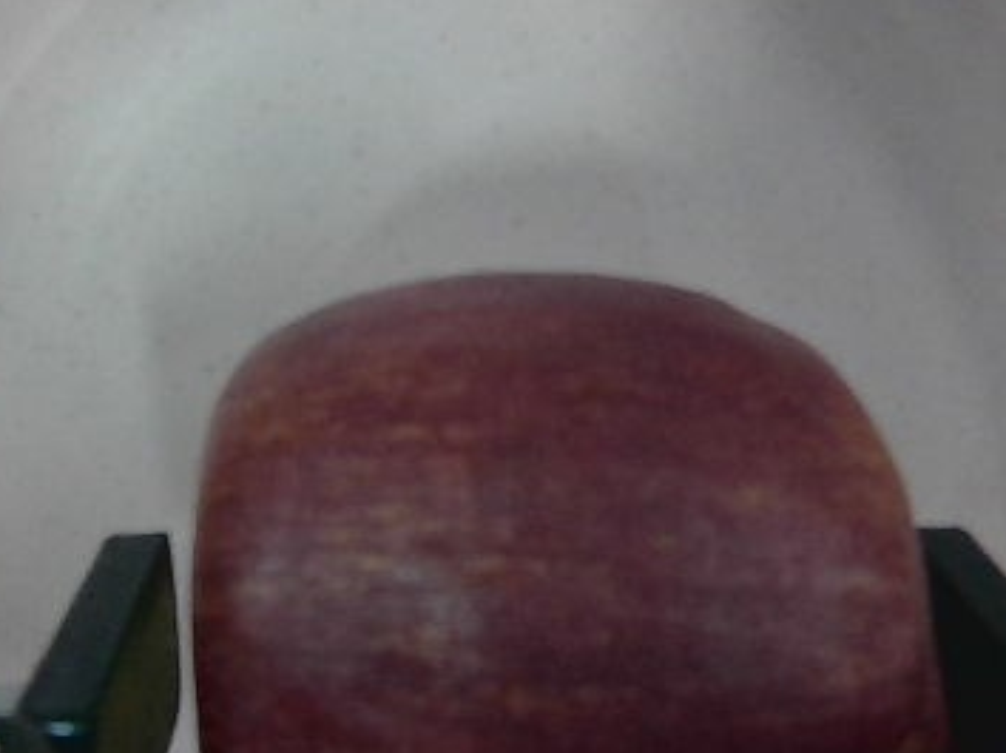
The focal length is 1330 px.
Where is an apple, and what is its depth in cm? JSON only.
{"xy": [564, 635], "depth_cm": 10.0}
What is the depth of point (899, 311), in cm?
17.1
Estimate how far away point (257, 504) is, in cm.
11.0
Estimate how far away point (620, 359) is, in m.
0.112
